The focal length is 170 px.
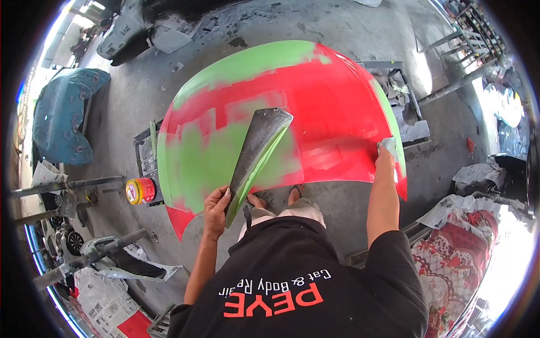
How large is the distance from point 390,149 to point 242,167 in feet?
2.159

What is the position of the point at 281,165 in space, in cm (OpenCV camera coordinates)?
(2.3, -2.8, 66.8)

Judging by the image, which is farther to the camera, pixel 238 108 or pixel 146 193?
pixel 146 193

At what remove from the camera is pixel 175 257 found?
1748 millimetres

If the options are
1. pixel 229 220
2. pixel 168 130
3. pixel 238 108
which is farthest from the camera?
pixel 168 130

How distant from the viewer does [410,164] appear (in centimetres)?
133.4

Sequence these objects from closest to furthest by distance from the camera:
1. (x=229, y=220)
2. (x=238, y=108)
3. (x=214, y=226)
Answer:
(x=214, y=226) → (x=229, y=220) → (x=238, y=108)

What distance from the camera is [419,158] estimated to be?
4.263 feet

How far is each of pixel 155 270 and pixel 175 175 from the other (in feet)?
5.084

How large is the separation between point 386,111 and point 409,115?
1.034 metres

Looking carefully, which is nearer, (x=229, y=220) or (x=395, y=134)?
(x=229, y=220)

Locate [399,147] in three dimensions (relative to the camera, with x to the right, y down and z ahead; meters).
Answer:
(0.592, -0.119, 0.667)

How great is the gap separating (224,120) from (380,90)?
735mm

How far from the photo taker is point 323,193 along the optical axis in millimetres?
1435

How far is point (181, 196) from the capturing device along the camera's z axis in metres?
0.782

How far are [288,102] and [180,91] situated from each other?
0.543m

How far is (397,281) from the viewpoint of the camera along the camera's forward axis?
0.583 feet

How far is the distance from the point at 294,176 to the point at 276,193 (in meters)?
0.826

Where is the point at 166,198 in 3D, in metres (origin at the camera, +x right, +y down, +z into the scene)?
(-0.618, 0.147, 0.835)

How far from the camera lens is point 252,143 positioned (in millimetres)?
413

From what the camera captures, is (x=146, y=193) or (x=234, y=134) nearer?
(x=234, y=134)

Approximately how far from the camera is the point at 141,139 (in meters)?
0.902

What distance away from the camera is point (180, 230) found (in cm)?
87.9
